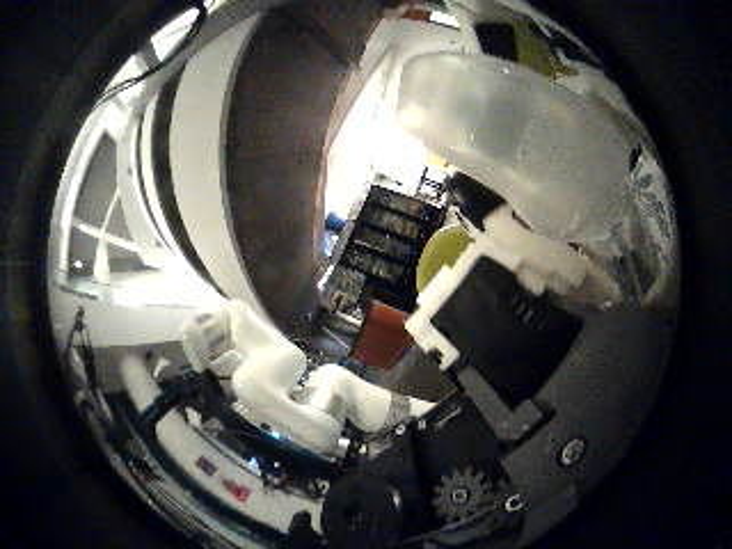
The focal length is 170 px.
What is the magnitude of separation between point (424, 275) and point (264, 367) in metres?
0.657

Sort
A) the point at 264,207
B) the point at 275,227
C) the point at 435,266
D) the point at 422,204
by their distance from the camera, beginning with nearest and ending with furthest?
the point at 435,266
the point at 264,207
the point at 275,227
the point at 422,204

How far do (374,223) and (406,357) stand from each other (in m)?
2.739

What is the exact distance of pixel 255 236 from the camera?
1.901m

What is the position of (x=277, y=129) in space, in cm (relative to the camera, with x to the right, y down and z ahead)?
(-90.3, -148.0, 137.3)

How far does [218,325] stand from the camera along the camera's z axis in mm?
300

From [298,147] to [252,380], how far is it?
2.468 m

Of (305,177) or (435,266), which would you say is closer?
(435,266)

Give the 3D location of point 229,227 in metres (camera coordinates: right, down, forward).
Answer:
(-1.374, -0.440, 1.475)

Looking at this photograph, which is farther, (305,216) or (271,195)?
(305,216)

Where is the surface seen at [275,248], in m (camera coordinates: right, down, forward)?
(-1.322, -0.334, 2.421)

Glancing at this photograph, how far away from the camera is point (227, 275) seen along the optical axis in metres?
2.316

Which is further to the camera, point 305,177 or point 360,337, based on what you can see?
point 360,337

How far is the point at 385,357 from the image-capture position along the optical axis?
10.143 feet

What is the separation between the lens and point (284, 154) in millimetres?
1691

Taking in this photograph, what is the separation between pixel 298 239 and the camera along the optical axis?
2965mm

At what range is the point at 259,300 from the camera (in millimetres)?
2531

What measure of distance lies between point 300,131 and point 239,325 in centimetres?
235.8

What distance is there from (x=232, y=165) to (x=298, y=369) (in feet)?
5.719

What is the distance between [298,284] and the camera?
12.063ft

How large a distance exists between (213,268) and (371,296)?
3158 mm

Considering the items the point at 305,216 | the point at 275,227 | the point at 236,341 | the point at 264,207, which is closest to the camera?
the point at 236,341

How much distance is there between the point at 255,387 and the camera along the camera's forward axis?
0.200m
